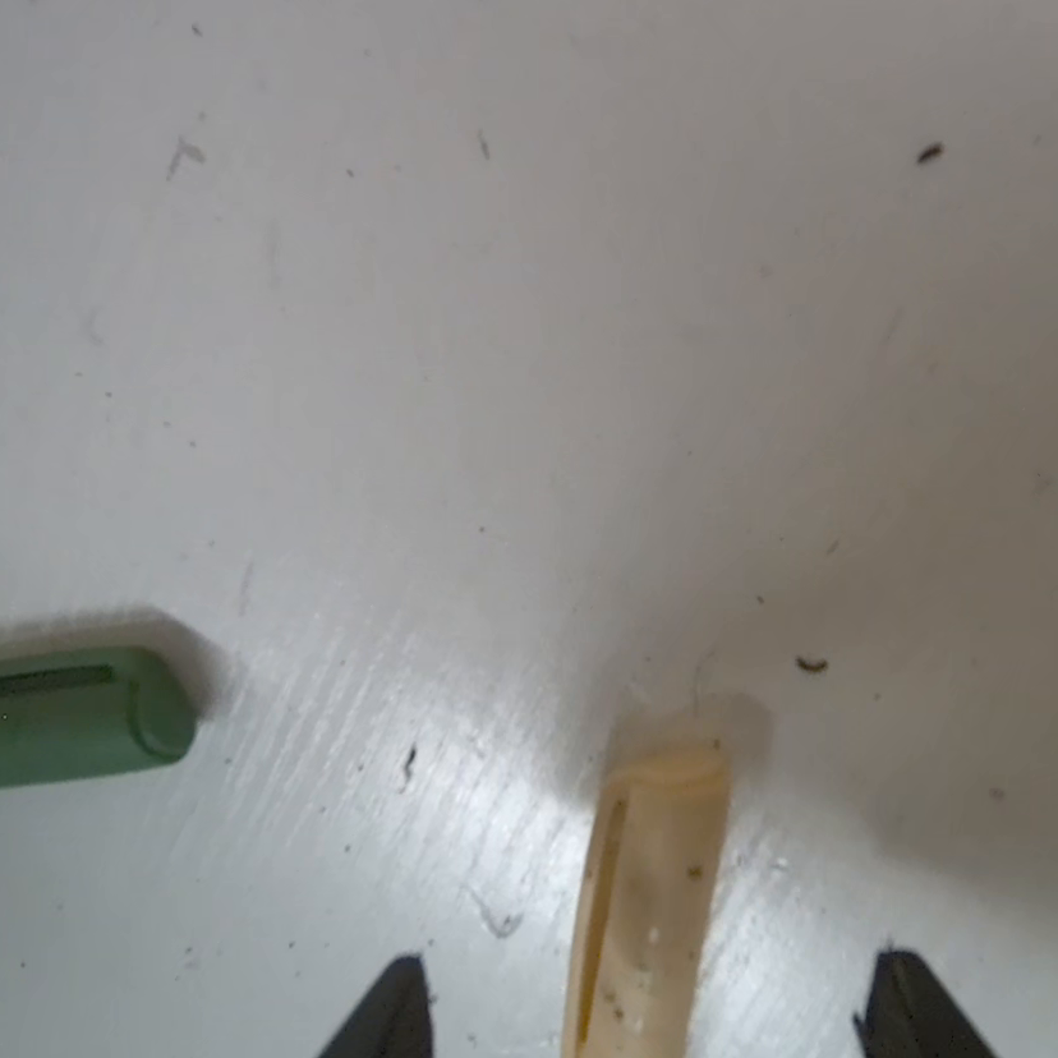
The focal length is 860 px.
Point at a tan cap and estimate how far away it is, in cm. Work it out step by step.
Pixel: (644, 939)
Endpoints: (570, 953), (699, 976)
Apparent size = √((699 - 570)² + (976 - 953)²) = 131 px
Actual size ≈ 1.8 cm
Distance from the camera = focal length × actual size / apparent size = 860 × 1.8 / 131 = 11.8 cm
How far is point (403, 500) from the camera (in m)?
0.114
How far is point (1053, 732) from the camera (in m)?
0.106
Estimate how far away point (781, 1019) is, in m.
0.119
